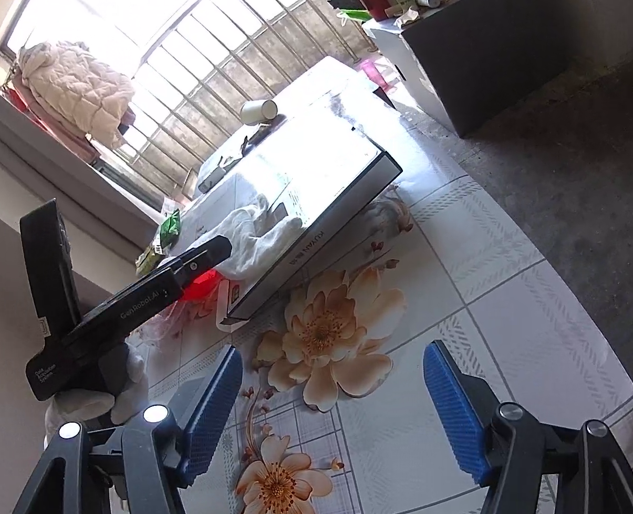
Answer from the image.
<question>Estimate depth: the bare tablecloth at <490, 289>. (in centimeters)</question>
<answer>That's 16 cm.</answer>
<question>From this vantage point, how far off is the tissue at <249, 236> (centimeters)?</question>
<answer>About 26 cm.</answer>
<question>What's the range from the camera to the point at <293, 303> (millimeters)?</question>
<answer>265 mm, roughly.</answer>
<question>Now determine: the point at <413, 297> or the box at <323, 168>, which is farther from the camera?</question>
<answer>I'd go with the box at <323, 168>.</answer>
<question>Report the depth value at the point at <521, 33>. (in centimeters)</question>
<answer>Its depth is about 66 cm.</answer>
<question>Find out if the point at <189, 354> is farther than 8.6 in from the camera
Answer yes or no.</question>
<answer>yes</answer>
